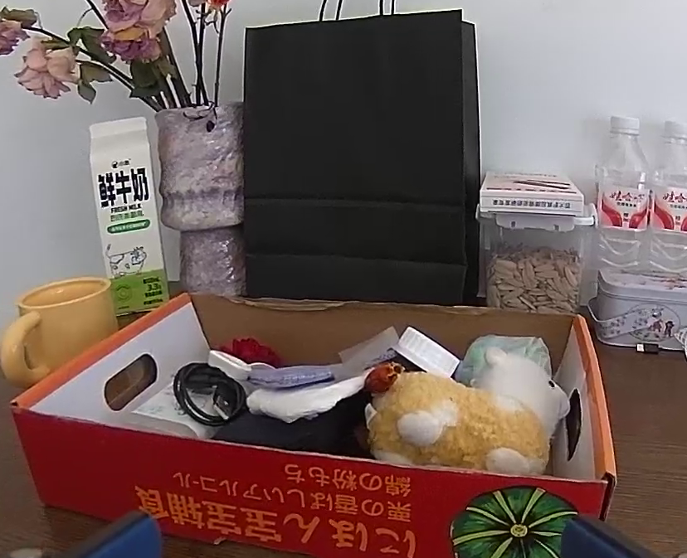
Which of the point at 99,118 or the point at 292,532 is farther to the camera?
the point at 99,118

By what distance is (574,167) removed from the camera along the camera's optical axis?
67.1 centimetres

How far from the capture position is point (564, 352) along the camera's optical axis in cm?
44.6

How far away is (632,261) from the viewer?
624mm

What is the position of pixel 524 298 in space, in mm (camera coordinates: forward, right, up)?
(610, 184, -18)

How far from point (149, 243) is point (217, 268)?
9.0 centimetres

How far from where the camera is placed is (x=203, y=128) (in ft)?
2.253

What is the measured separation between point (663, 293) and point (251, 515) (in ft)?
1.494

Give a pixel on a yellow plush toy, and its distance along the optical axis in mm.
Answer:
(454, 430), 307 mm

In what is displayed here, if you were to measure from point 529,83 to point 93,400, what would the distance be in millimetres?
563

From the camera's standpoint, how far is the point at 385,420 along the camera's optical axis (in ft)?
1.036

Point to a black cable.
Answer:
[207, 393]

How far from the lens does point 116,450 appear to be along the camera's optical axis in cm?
30.2

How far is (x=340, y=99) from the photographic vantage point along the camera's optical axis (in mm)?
642

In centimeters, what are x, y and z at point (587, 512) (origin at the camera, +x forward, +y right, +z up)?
(23.5, 10.5, -9.7)

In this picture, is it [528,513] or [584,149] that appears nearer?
[528,513]

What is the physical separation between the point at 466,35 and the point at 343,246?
10.39 inches

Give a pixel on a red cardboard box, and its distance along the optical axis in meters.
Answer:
(329, 513), 0.274 meters

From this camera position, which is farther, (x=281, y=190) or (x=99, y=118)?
(x=99, y=118)

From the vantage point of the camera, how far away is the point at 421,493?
25.5 cm
